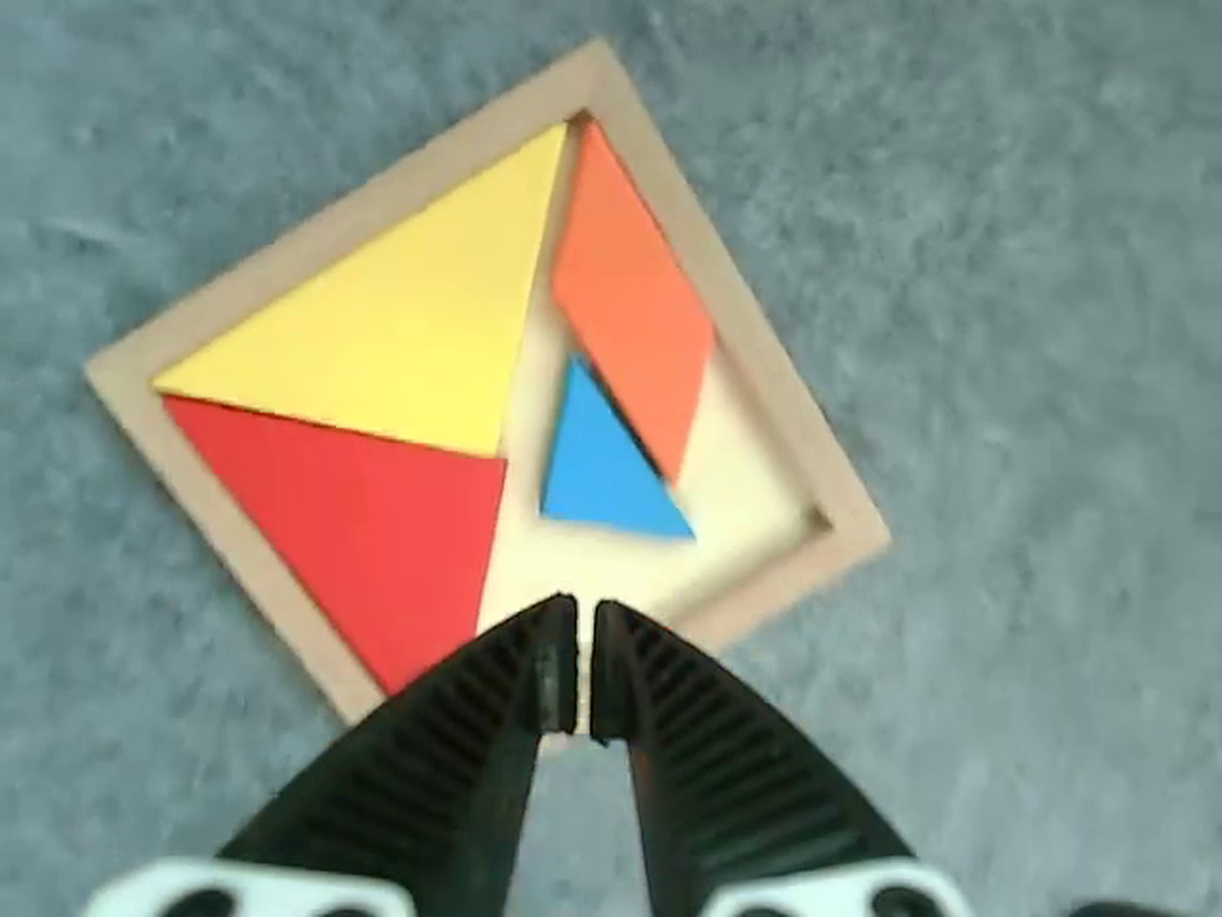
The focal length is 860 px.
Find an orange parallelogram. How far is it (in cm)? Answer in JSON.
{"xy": [631, 318], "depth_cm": 17.6}
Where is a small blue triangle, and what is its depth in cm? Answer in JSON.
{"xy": [602, 469], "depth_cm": 18.1}
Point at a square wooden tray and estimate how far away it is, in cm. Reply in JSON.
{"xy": [791, 428], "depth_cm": 18.5}
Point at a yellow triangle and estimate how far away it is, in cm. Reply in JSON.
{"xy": [401, 325], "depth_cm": 17.2}
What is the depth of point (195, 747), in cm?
19.1
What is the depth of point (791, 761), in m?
0.093
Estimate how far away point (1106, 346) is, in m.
0.197
